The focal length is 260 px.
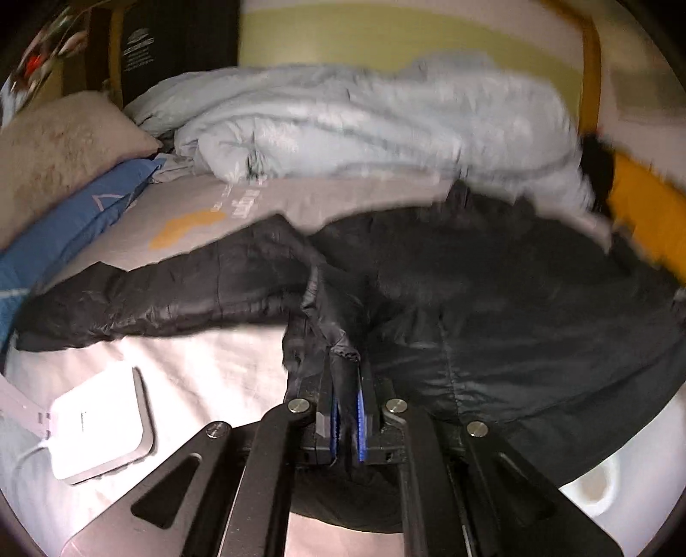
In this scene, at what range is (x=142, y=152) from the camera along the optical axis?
496mm

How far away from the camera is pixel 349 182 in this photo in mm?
484

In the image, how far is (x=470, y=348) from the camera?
0.189 m

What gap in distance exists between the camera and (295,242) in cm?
25.7

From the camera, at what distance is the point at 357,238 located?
0.305 meters

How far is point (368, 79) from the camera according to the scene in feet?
1.696

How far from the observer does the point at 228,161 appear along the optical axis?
0.466 m

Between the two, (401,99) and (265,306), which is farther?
(401,99)

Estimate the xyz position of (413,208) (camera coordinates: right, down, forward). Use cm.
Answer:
(10.8, -11.4, 37.3)

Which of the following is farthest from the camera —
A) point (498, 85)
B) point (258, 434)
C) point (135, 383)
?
point (498, 85)

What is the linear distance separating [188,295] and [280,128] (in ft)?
1.325

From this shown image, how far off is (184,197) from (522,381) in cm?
60.6

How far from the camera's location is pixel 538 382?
0.152 m

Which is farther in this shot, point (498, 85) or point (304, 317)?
point (498, 85)

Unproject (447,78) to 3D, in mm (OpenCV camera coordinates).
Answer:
(266, -515, 465)

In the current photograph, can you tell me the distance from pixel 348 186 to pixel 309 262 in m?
0.293

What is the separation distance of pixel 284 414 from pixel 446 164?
58.0 centimetres

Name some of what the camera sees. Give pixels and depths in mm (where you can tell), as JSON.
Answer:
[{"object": "black puffer jacket", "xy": [493, 291]}, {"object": "pale blue duvet", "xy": [365, 124], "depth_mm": 448}, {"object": "beige pillow", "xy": [56, 150]}, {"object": "blue pillow", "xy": [73, 227]}, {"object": "white charger box", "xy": [101, 424]}]
